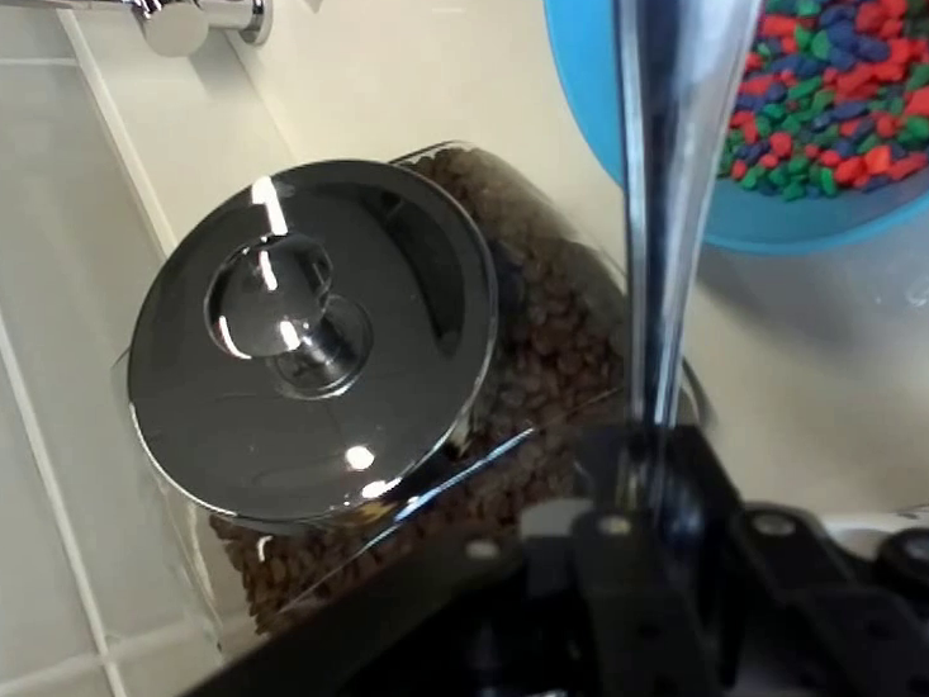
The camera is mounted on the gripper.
Is the shiny lid located at (312,347) more than 0.2 m in width?
A. Yes
B. No
B
What distance separates the blue bowl located at (762,223) from the camera?
A. 0.493 m
B. 0.266 m
B
